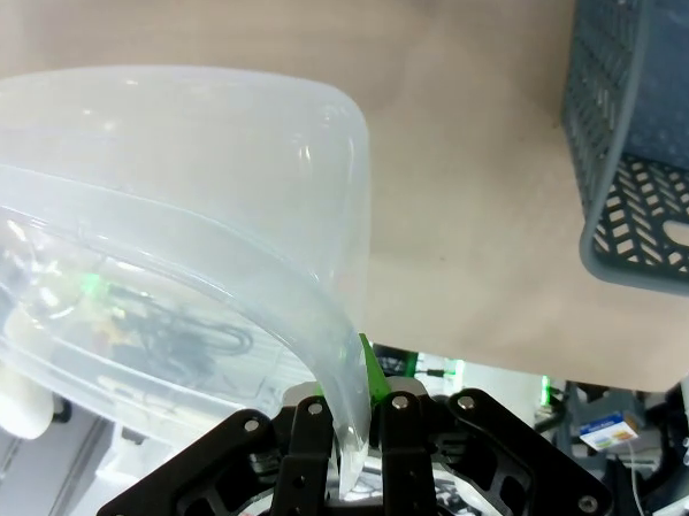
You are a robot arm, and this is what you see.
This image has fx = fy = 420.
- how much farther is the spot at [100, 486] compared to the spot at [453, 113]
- approx. 76.5 centimeters
